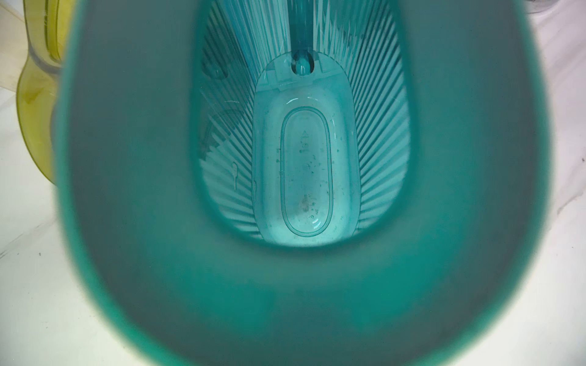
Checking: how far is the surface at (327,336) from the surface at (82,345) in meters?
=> Approximately 0.312 m
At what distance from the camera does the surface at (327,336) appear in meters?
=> Approximately 0.066 m
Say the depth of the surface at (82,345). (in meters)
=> Approximately 0.220 m
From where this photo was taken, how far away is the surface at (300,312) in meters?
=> Approximately 0.063 m
